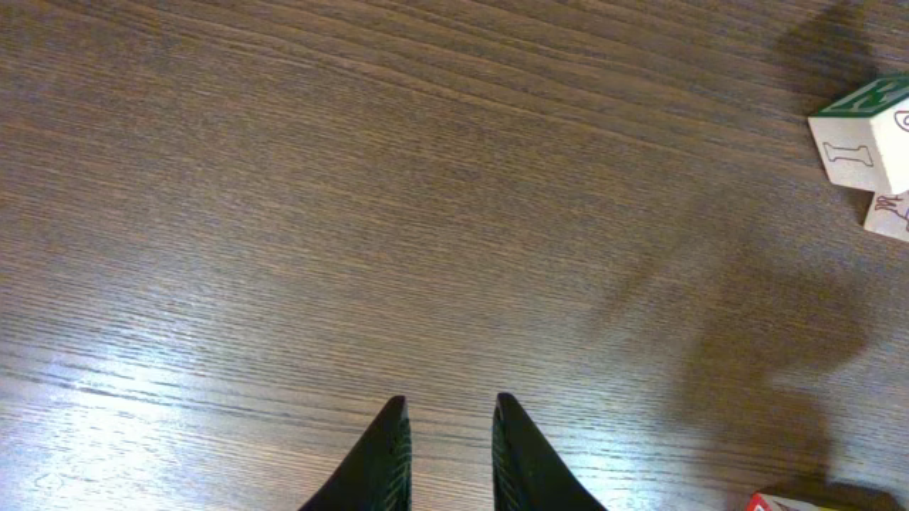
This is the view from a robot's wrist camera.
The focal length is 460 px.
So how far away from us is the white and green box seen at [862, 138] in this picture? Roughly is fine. About 157 mm
